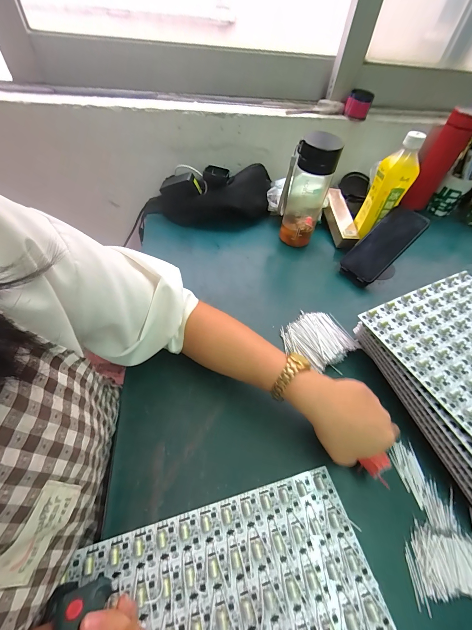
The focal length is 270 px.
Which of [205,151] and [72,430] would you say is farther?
[205,151]

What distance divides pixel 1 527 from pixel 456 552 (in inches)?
15.90

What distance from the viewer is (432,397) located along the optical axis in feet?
1.05

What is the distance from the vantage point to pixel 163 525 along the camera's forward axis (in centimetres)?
27.6

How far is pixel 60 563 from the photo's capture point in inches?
7.98

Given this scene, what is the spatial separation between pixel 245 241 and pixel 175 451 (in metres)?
0.45

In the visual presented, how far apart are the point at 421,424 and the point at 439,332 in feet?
0.42

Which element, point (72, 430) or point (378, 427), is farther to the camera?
point (378, 427)

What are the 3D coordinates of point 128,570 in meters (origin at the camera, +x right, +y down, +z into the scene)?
(-0.103, 0.242, 0.254)

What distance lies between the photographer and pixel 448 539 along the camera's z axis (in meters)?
0.28

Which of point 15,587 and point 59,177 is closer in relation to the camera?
point 15,587

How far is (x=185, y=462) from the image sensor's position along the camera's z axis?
31.4 centimetres

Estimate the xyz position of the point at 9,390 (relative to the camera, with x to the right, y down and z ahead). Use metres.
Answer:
(-0.142, 0.048, 0.168)

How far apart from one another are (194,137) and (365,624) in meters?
0.81

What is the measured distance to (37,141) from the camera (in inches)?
23.52

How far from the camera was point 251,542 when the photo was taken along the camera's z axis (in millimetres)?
273

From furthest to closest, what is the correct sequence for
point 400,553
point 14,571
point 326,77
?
point 326,77
point 400,553
point 14,571

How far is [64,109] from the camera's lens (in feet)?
1.86

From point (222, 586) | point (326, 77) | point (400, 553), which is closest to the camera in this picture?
point (222, 586)

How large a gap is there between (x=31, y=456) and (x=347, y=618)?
30.8cm

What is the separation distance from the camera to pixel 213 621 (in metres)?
0.24

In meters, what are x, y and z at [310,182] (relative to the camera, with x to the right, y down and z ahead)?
(0.166, -0.296, 0.598)

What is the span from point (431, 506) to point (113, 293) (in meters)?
0.42
